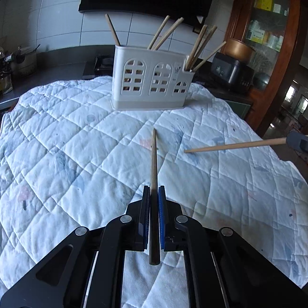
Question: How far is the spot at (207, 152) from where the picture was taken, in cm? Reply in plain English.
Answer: From where the picture was taken, the spot at (207, 152) is about 26.8cm away.

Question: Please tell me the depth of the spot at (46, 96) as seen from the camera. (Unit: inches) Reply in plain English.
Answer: From the lens, the spot at (46, 96) is about 12.7in away.

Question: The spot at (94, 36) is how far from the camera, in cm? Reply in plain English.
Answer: Looking through the camera, the spot at (94, 36) is about 66.9cm away.

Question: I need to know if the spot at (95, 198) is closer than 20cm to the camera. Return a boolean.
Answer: True

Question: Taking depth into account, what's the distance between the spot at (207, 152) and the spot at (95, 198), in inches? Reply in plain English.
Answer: The spot at (207, 152) and the spot at (95, 198) sit about 8.3in from each other.

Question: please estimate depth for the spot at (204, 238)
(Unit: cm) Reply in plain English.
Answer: From where the picture was taken, the spot at (204, 238) is about 6.1cm away.

